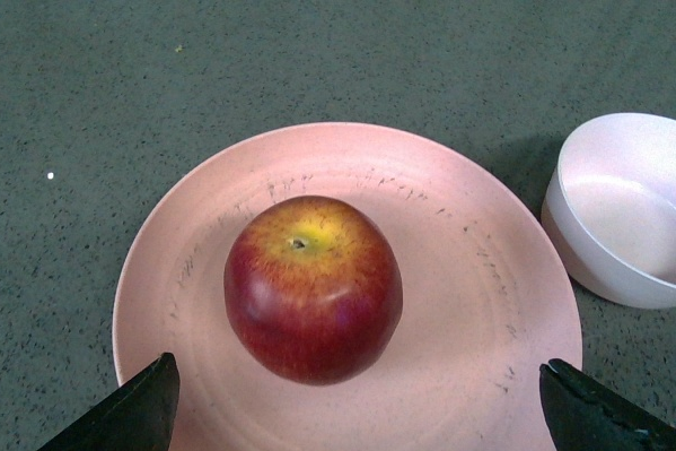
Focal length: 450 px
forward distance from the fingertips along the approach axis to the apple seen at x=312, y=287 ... 6.4 cm.
